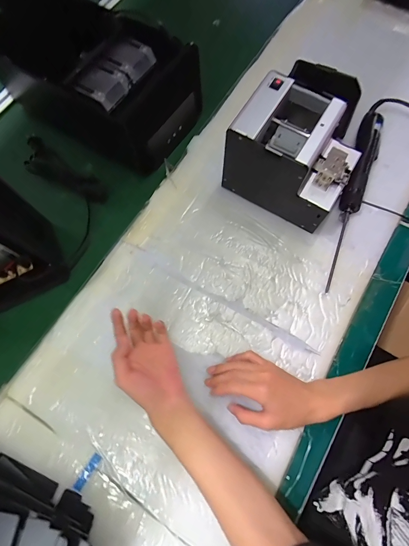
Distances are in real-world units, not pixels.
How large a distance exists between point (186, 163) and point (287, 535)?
549 millimetres

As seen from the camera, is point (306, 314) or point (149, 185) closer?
point (306, 314)

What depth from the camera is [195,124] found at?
0.588 meters

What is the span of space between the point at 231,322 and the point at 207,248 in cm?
13.0

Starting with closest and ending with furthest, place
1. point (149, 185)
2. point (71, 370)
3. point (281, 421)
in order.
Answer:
point (281, 421) < point (71, 370) < point (149, 185)

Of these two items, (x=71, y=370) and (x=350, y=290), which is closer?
(x=71, y=370)

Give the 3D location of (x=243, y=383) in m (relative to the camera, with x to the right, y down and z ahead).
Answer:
(0.051, 0.144, 0.392)

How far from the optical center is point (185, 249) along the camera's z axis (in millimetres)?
501

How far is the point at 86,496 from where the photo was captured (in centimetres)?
39.2

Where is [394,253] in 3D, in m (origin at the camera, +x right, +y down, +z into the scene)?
(0.320, -0.033, 0.505)

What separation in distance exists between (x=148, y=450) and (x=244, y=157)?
17.14 inches

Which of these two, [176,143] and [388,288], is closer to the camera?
[388,288]

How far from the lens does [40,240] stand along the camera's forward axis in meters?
0.459

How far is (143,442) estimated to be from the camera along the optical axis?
0.413 meters

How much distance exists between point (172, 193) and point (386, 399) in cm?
45.2

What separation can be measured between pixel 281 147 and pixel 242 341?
0.296m

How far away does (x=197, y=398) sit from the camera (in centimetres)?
43.3

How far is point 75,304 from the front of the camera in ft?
1.564

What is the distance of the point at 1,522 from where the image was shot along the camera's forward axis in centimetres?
33.1

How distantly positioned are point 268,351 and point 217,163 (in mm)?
340

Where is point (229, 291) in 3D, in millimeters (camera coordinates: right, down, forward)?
(41, 30, 479)

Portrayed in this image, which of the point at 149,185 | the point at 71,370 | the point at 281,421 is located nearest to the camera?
the point at 281,421

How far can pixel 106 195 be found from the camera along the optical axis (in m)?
0.550
